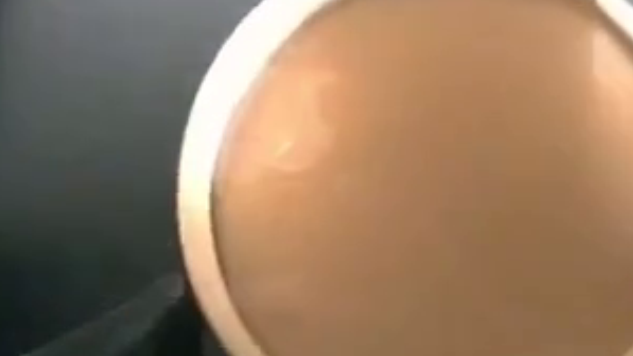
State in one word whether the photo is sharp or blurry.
Blurry
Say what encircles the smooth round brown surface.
A pale, cream-white rim encircles the brown surface.
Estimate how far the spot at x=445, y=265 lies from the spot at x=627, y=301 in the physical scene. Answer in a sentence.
They're about 2.5 centimetres apart.
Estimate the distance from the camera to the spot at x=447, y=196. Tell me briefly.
Roughly 8.7 centimetres.
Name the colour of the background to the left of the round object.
dark grey
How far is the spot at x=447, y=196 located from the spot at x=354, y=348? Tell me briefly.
Roughly 2.3 centimetres in a straight line.
